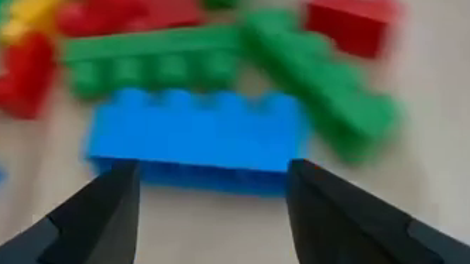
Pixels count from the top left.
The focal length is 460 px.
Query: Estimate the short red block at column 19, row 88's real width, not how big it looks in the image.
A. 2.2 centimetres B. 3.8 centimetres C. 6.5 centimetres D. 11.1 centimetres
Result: B.
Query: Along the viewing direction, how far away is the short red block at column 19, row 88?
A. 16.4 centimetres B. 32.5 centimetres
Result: B.
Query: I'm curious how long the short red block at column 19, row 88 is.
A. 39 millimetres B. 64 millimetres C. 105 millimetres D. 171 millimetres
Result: B.
